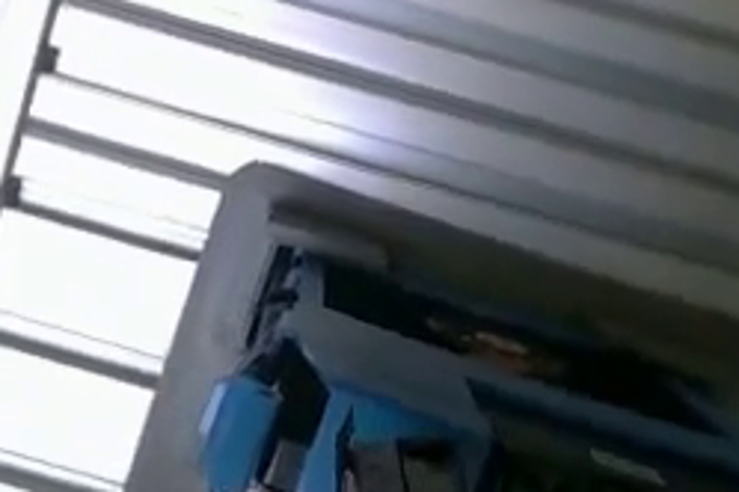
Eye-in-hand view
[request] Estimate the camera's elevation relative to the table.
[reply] Approximately 13.3 inches
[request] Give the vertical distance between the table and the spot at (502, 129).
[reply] Approximately 0.0 inches
